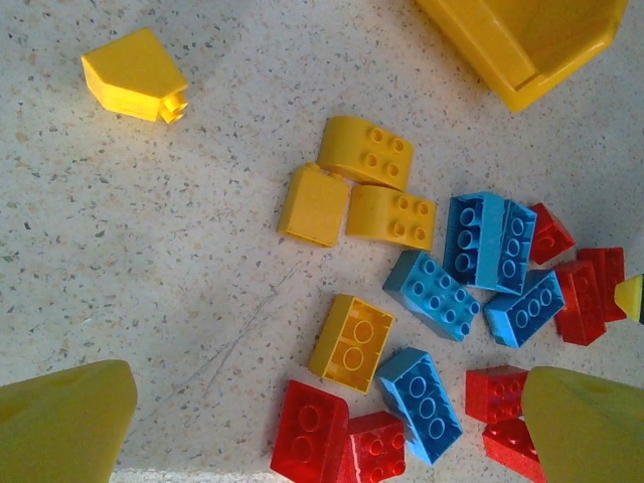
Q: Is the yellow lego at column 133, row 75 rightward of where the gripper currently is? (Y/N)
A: N.
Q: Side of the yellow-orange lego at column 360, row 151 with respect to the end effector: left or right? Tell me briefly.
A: Hmm, right.
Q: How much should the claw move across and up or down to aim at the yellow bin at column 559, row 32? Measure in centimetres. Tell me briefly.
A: Translate 16.6 centimetres right and 8.0 centimetres up.
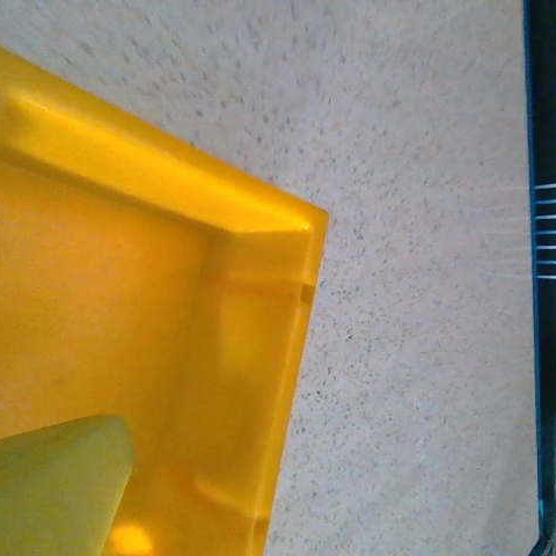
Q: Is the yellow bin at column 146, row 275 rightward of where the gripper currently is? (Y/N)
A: N.
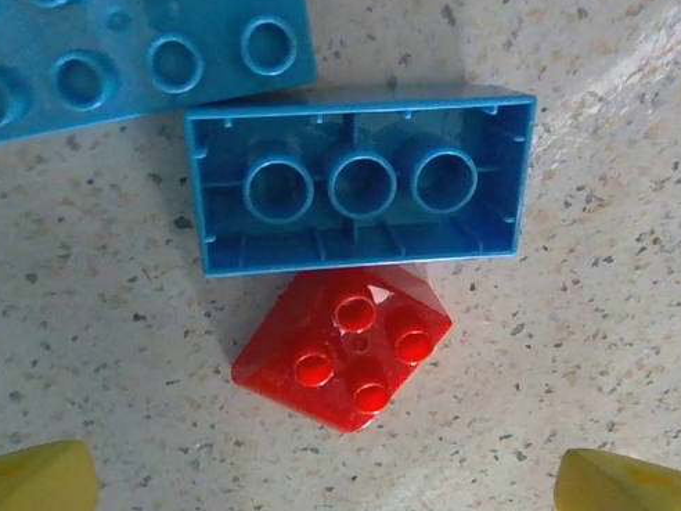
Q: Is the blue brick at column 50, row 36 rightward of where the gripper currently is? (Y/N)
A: N.
